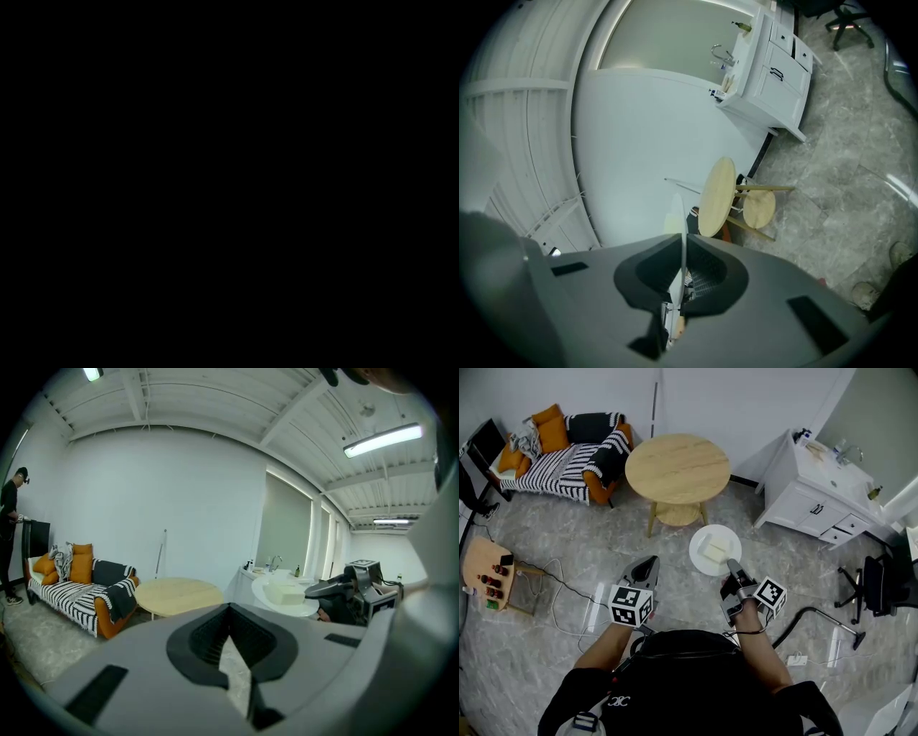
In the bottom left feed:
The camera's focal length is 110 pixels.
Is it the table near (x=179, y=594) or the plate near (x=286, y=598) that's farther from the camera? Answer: the table
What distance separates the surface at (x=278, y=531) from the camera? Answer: 178.1 cm
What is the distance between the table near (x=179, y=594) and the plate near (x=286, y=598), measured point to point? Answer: 63.9 cm
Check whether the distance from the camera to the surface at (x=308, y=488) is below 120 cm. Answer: nope
